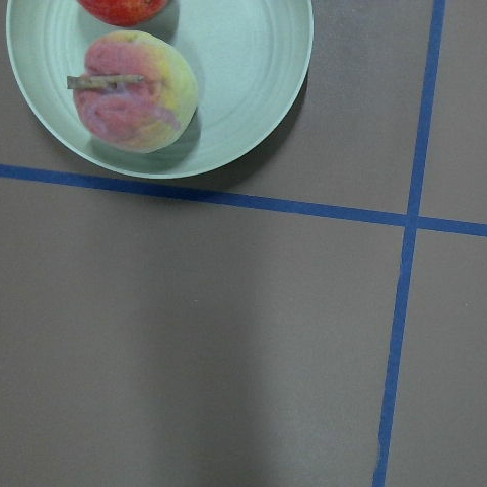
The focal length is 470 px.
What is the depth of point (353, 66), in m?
0.387
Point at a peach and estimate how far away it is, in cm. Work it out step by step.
Position in the image: (136, 93)
Opposite edges: (103, 140), (166, 43)
Apparent span = sqrt((166 - 103)^2 + (140 - 43)^2) = 116 px
Actual span ≈ 7.9 cm
Depth = focal length * actual span / apparent span = 470 * 7.9 / 116 = 32.0 cm
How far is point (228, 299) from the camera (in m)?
0.386
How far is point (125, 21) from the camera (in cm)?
33.4
